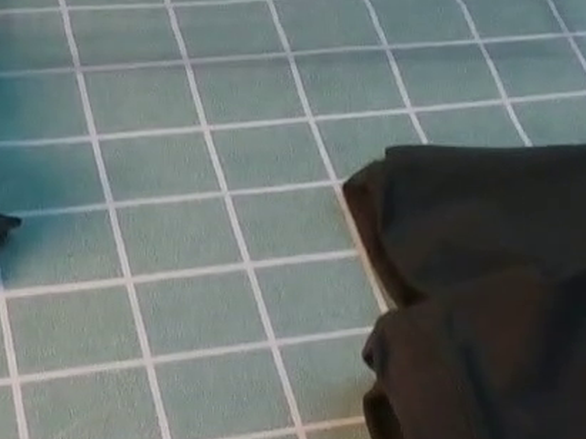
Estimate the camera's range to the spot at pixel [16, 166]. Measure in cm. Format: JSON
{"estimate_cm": 53.2}
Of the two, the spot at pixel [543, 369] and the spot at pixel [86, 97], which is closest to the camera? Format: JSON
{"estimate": "spot at pixel [543, 369]"}
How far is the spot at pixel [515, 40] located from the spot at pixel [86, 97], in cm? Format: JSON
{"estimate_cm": 20.9}
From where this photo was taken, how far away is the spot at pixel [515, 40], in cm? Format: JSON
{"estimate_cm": 62.5}
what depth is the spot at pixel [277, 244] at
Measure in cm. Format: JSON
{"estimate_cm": 52.0}
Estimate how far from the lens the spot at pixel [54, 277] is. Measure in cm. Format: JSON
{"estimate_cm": 49.6}
